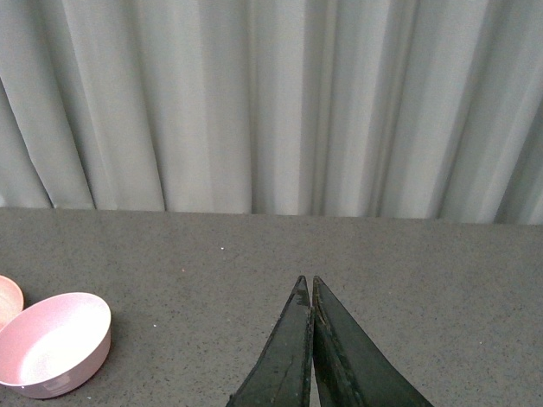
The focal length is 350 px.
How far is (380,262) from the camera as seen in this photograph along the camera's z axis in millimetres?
556

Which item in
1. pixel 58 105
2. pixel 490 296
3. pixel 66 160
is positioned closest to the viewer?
pixel 490 296

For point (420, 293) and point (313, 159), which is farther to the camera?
point (313, 159)

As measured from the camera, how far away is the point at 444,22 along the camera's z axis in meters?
0.526

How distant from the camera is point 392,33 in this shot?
52.7cm

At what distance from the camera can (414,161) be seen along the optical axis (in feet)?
2.114

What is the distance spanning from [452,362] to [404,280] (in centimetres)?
14.0

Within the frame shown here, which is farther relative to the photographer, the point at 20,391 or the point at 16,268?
the point at 16,268

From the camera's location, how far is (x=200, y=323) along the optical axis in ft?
1.465

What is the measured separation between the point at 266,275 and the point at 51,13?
1.702 feet

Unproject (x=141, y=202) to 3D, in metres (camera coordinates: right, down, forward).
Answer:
(-0.257, -0.002, 0.679)

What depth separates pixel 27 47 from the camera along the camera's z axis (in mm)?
526

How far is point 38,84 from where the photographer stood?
0.554 metres

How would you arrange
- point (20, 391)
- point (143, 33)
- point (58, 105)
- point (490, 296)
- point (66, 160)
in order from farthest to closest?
1. point (66, 160)
2. point (58, 105)
3. point (143, 33)
4. point (490, 296)
5. point (20, 391)

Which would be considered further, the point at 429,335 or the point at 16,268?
the point at 16,268

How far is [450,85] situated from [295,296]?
590 mm

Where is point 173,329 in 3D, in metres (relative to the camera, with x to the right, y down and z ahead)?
(-0.126, 0.162, 0.438)

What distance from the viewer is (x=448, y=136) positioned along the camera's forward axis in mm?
599

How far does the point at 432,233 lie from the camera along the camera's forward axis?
2.062 ft

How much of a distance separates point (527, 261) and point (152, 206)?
0.677 meters

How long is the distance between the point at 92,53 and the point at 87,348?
42.0 cm

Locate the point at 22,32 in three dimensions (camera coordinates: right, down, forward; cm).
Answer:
(-37.3, -25.7, 51.6)

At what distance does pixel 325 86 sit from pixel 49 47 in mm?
456
